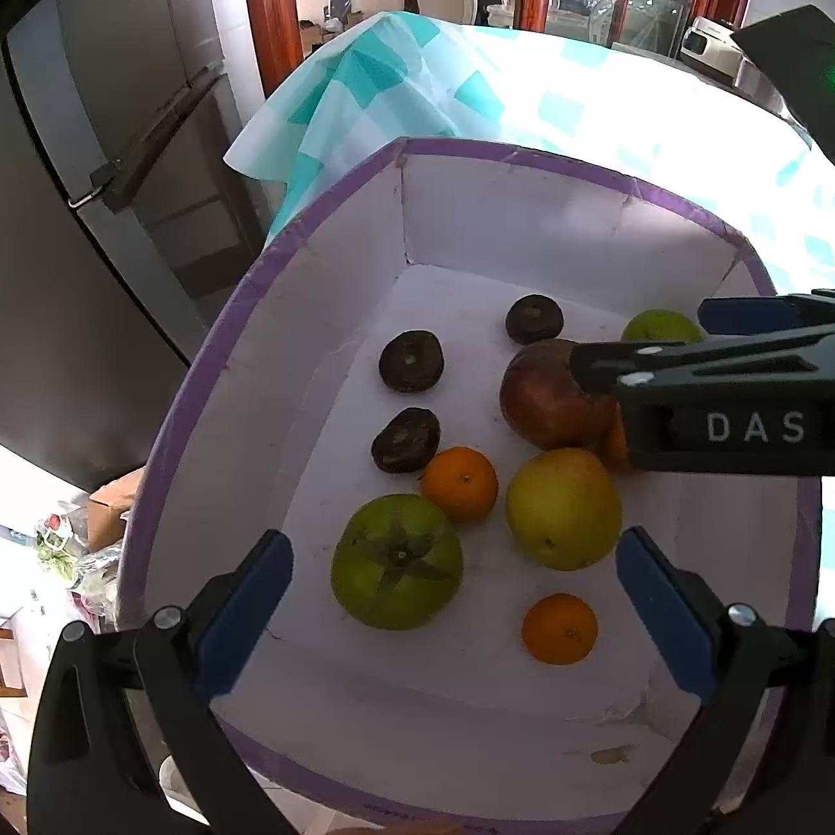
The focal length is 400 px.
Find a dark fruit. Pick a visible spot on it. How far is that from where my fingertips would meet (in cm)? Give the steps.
Where the fingertips would meet: pixel (455, 526), depth: about 13.1 cm
Dark fruit: pixel (412, 358), depth: about 24.1 cm
Ahead = object depth - fingertip depth = 24.1 - 13.1 = 11.0 cm
Right of the fingertips: about -2.7 cm
Down from the fingertips: about -7.5 cm
Total distance = sqrt(ahead^2 + right^2 + down^2) = sqrt(11.0^2 + (-2.7)^2 + (-7.5)^2) = 13.6 cm
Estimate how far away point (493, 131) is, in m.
0.294
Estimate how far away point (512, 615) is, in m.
0.202
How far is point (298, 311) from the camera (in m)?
0.190
